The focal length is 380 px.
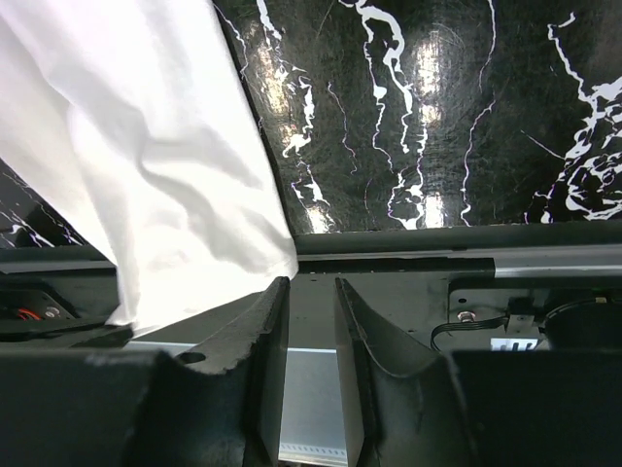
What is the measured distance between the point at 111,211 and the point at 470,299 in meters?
0.267

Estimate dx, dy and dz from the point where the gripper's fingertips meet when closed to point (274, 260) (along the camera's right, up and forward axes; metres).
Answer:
(-0.028, 0.003, 0.131)

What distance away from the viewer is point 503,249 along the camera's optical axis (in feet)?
0.894

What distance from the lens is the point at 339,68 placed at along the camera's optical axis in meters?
0.197

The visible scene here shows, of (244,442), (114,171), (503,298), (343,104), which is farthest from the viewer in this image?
(503,298)

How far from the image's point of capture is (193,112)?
0.220 metres

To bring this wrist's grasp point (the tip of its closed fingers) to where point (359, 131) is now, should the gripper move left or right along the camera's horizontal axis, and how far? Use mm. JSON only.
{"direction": "right", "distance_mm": 27}

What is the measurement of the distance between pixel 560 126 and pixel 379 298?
0.183 meters

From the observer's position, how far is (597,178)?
0.707 feet

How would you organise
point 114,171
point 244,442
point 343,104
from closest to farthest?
point 244,442
point 343,104
point 114,171

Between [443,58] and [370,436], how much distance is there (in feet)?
0.584

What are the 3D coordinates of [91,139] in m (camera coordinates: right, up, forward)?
(-0.136, 0.060, 0.230)

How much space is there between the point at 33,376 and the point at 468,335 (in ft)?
1.117

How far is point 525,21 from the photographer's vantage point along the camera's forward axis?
0.168 m

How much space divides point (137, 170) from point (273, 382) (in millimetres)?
185

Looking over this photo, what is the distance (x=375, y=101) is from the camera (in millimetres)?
207

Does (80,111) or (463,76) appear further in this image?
(80,111)

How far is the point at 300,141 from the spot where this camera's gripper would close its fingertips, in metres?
0.114

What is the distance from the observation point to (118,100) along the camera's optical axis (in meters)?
0.216

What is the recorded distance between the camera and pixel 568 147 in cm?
20.5

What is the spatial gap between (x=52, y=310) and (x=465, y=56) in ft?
1.593

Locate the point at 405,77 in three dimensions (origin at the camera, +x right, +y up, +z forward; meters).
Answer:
(0.047, 0.082, 0.195)

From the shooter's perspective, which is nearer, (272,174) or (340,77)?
(340,77)

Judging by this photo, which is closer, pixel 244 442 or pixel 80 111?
pixel 244 442

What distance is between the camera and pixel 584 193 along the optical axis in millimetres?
224

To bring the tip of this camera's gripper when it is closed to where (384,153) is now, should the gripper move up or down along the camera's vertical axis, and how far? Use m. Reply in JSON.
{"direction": "up", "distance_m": 0.070}

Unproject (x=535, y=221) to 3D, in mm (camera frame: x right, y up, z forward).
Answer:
(142, 11, 244)
